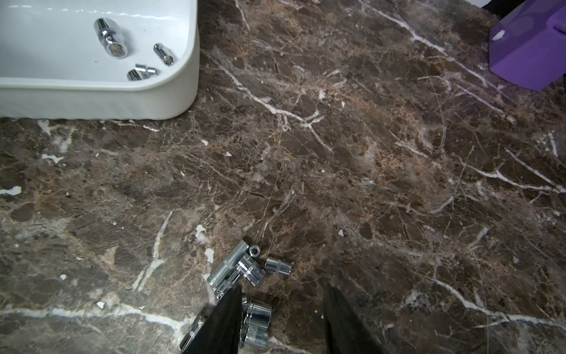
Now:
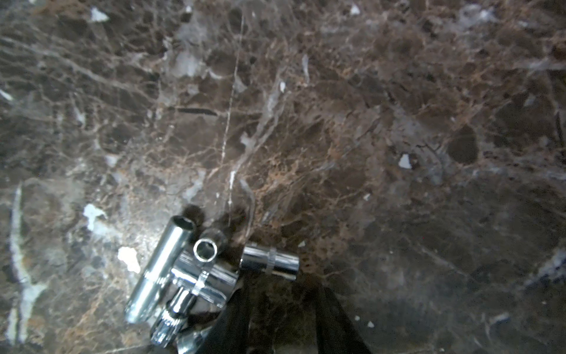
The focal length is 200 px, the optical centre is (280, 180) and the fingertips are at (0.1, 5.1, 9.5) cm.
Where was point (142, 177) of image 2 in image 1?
[227, 217]
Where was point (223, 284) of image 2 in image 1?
[256, 272]
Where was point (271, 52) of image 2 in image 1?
[290, 179]
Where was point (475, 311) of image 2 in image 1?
[376, 319]
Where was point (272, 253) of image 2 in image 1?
[279, 263]
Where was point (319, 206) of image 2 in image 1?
[302, 246]
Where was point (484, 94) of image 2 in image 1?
[373, 211]
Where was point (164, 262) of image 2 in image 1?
[236, 258]
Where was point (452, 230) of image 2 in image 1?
[363, 270]
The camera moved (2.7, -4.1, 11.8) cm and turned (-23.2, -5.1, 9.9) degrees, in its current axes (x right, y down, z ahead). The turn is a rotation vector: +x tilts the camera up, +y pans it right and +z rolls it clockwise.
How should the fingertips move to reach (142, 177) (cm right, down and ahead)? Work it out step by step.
Same point in image 1: (227, 217)
Lens distortion: small
Without the rotation = (227, 217) rotated by (23.2, 5.1, -9.9) degrees = (246, 142)
Shift in x = 246 − 142 = 104 px
Pixels from centre = 246 − 280 = -34 px
Depth = (focal length × move right − pixels from centre × move ahead) ÷ shift = (200 × 2.7 − (-34) × 11.8) ÷ 104 = (540 − (-401.2)) ÷ 104 = 941.2 ÷ 104 = 9.1 cm
Right of the camera = (x − centre x) × depth ÷ focal length = (142 − 280) × 9.1 ÷ 200 = -6.3 cm
Down from the camera = (y − centre y) × depth ÷ focal length = (177 − 180) × 9.1 ÷ 200 = -0.1 cm
Offset = (right, down, depth) − fingertips = (-6.3, -0.1, 9.1) − (0.1, 5.1, 9.5) = (-6.4, -5.2, -0.4) cm
If I closed now, would that point be between the fingertips? no
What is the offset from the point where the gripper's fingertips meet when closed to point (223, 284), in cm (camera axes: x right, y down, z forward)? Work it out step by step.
Same point in image 1: (256, 272)
Lens distortion: small
Without the rotation = (256, 272) rotated by (23.2, 5.1, -9.9) degrees = (283, 186)
Shift in y = 186 − 284 = -98 px
Pixels from centre = 186 − 180 = 6 px
Depth = (focal length × move down − pixels from centre × move ahead) ÷ shift = (200 × (-4.1) − 6 × 11.8) ÷ (-98) = (-820 − 70.8) ÷ (-98) = -890.8 ÷ (-98) = 9.1 cm
Right of the camera ≈ -2.6 cm
Down from the camera ≈ 4.4 cm
Offset = (right, down, depth) − fingertips = (-2.6, 4.4, 9.1) − (0.1, 5.1, 9.5) = (-2.7, -0.7, -0.4) cm
If I closed now, would that point be between the fingertips? maybe
